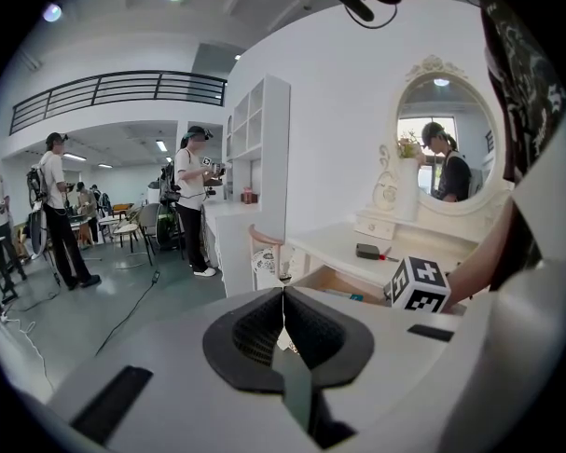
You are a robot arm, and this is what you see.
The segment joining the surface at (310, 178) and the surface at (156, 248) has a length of 237cm.
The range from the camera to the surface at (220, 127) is 264cm.
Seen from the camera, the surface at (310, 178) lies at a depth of 96cm.
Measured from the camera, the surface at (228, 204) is 138cm away.
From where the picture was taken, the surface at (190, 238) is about 126cm away.
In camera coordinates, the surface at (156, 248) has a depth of 172cm.
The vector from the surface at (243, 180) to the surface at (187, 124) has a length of 216cm.
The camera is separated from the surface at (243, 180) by 159cm.
